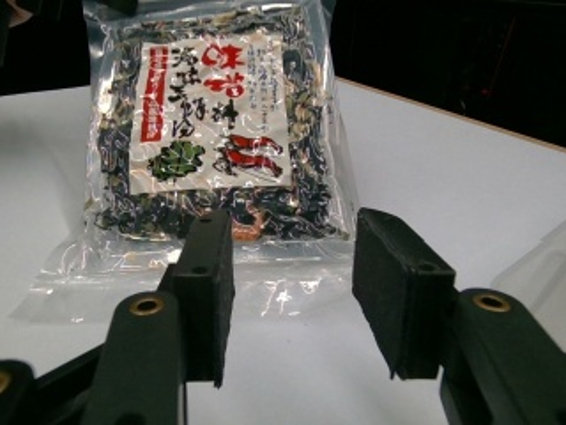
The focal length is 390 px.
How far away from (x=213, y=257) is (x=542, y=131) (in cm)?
187.9

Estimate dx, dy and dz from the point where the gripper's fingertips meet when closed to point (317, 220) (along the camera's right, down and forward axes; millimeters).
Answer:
(18, -2, 122)

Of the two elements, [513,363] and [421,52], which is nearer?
[513,363]

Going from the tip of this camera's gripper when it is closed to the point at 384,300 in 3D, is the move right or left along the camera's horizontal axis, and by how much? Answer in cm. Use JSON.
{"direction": "right", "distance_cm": 2.0}

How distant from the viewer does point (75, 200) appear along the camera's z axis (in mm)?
272

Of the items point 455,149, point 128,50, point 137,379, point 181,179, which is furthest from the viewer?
point 455,149

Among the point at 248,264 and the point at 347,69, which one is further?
the point at 347,69

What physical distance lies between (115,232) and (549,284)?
25.1 cm

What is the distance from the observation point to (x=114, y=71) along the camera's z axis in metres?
0.265

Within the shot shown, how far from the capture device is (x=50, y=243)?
231 millimetres

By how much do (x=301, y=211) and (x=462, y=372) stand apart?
6.58 inches

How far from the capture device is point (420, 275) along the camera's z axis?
0.072 m

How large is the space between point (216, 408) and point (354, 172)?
0.232 meters

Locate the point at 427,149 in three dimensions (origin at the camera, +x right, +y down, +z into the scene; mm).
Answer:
(141, -62, 386)

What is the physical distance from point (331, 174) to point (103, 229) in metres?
0.145

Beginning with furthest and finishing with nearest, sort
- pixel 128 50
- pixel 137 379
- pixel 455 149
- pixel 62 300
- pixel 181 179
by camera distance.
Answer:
pixel 455 149 > pixel 128 50 > pixel 181 179 > pixel 62 300 > pixel 137 379

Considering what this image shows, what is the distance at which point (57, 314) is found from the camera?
0.186 meters

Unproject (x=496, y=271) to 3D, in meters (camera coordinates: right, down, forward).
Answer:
(0.126, 0.035, 0.235)

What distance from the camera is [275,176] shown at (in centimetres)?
23.5

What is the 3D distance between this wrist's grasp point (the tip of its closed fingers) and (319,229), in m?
0.124

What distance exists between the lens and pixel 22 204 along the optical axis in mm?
264

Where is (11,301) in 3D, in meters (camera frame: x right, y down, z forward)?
(-0.141, 0.046, 0.190)

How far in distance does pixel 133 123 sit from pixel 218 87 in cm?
6.1

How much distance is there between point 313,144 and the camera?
9.62 inches

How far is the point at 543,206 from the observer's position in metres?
0.305

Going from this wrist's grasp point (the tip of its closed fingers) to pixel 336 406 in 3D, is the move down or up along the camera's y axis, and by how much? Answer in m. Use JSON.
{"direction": "down", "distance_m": 0.072}
